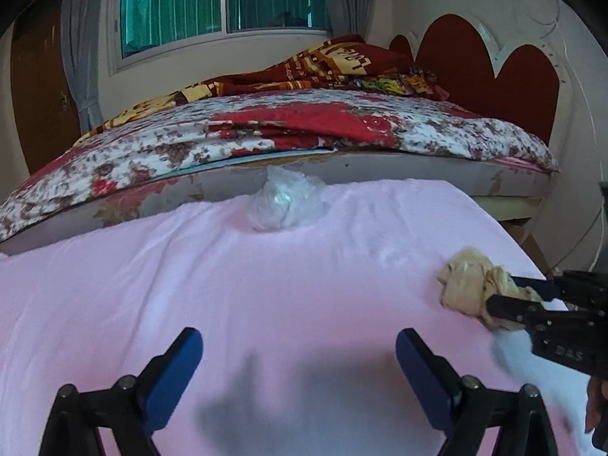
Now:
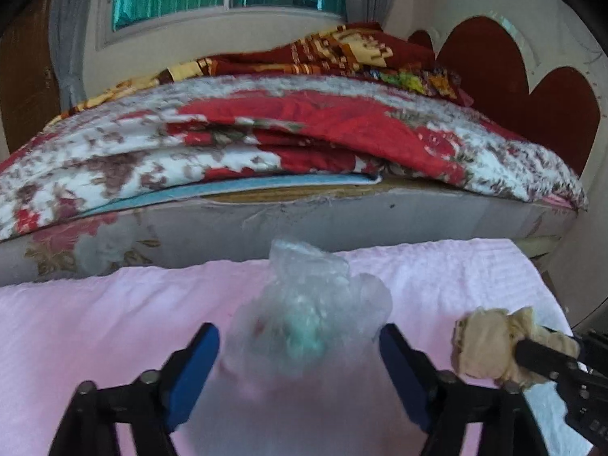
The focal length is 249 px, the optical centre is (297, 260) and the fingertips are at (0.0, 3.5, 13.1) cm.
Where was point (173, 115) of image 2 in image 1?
[211, 121]
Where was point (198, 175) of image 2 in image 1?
[228, 153]
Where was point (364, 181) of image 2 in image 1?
[326, 151]
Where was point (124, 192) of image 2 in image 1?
[183, 165]
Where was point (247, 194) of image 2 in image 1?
[257, 162]
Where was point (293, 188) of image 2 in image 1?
[282, 158]
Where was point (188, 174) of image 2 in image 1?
[223, 153]
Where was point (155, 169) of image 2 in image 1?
[202, 151]
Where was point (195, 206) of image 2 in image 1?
[227, 170]
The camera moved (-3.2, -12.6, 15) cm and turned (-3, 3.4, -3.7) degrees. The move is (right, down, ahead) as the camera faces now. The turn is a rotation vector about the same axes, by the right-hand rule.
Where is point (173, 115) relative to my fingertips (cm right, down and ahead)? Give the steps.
Same point in image 1: (211, 121)
Lens distortion: too large to triangulate
Estimated depth ≈ 19.5 cm
Right of the camera ≈ -12.4 cm
Down from the camera ≈ -14.5 cm
From the fingertips = (right, down, depth) - fingertips = (-12.4, -14.5, 19.5) - (0.0, 3.5, 13.1) = (-12.4, -18.0, 6.4) cm
If I closed now, would that point be between the fingertips? no
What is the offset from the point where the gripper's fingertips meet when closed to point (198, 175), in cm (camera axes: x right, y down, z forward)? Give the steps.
Same point in image 1: (228, 153)
Lens distortion: too large to triangulate
Estimated depth ≈ 21.2 cm
Right of the camera ≈ -9.3 cm
Down from the camera ≈ -7.9 cm
From the fingertips = (right, down, depth) - fingertips = (-9.3, -7.9, 21.2) - (0.0, 3.5, 13.1) = (-9.3, -11.4, 8.1) cm
If I closed now, would that point be between the fingertips? no
